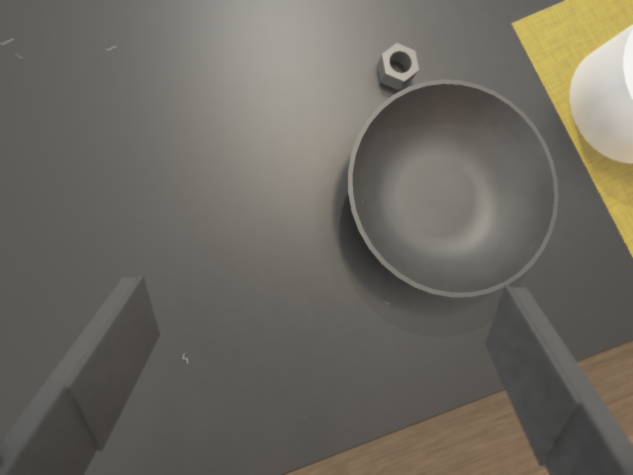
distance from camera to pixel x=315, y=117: 28.5 centimetres
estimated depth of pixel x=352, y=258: 27.8 centimetres
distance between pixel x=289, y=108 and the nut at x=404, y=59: 9.4 centimetres
